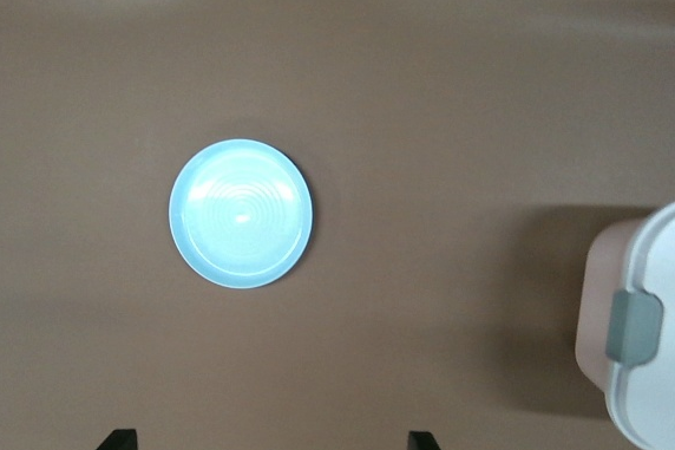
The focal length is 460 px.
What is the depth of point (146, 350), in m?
0.635
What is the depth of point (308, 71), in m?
0.555
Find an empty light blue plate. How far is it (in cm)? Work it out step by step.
Location: (241, 213)
Edges: (241, 139), (241, 288)
Size in pixels = 288 - 139 = 149 px
Actual size ≈ 18.6 cm
Distance from the camera = focal length · actual size / size in pixels = 460 · 18.6 / 149 = 57.4 cm
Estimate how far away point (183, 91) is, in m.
0.580
